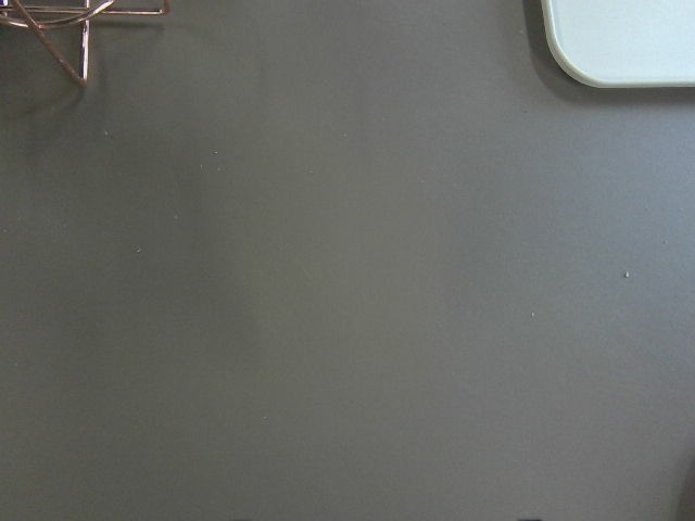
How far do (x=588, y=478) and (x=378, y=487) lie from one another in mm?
121

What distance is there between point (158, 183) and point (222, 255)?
0.05 meters

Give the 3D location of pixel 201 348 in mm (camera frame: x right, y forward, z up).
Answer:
(-77, 267, -45)

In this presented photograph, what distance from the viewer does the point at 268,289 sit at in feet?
0.91

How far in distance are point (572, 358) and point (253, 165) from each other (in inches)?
8.46

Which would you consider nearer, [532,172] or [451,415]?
[451,415]

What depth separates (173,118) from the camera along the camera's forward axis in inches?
11.04

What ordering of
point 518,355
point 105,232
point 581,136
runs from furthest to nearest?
point 581,136, point 518,355, point 105,232

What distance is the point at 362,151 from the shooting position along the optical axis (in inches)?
11.53

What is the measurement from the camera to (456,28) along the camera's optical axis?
311 mm

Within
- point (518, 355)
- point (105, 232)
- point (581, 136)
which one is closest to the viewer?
point (105, 232)

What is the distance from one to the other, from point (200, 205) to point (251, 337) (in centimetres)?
7.7

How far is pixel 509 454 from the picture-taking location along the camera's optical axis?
0.925ft

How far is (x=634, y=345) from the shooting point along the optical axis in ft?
0.99

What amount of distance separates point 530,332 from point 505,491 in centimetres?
8.9

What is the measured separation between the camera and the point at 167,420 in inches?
10.25

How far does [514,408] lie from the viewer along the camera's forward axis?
0.29 metres

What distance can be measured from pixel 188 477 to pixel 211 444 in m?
0.02

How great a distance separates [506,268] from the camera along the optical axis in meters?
0.30

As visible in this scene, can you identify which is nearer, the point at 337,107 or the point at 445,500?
the point at 445,500

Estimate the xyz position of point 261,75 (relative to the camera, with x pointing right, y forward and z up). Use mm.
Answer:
(-50, 291, 108)

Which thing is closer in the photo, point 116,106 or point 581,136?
point 116,106

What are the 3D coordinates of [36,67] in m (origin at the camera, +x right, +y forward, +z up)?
(-0.170, 0.273, 0.107)
